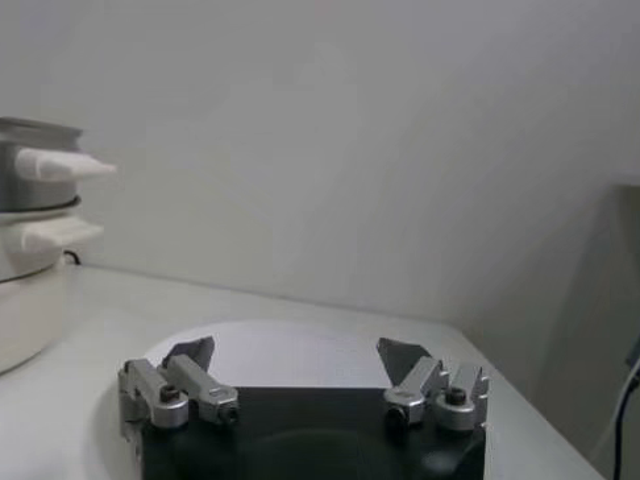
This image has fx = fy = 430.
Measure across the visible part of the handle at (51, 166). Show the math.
Physical size ≈ 8.7 cm
Opposite edges: (14, 163), (114, 172)
Apparent size = √((114 − 14)² + (172 − 163)²) = 100 px
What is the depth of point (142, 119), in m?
0.674
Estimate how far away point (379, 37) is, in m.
0.633
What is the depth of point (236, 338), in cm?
49.0
